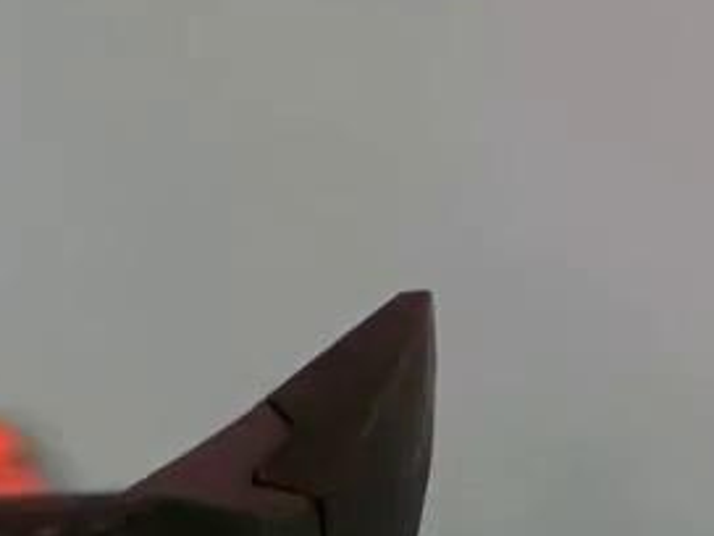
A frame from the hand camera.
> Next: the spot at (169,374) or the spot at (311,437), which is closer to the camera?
The spot at (311,437)
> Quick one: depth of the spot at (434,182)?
~216 mm
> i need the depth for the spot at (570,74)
~211 mm
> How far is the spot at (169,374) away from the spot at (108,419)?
~17 mm
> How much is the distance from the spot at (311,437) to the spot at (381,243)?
~148 mm
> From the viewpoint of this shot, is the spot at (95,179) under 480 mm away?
Yes
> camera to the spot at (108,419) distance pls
~226 mm
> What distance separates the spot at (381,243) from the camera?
~216 mm
